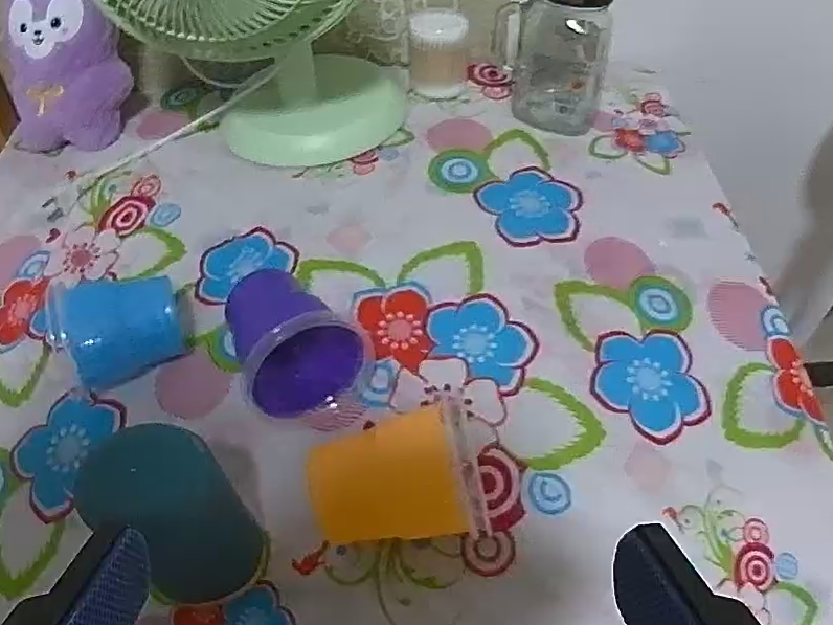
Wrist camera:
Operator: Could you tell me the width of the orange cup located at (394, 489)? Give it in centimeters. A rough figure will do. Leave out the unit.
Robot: 8
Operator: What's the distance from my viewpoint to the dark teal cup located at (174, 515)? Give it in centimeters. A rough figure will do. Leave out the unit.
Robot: 25
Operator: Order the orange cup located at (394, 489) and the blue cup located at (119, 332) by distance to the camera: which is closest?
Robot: orange cup
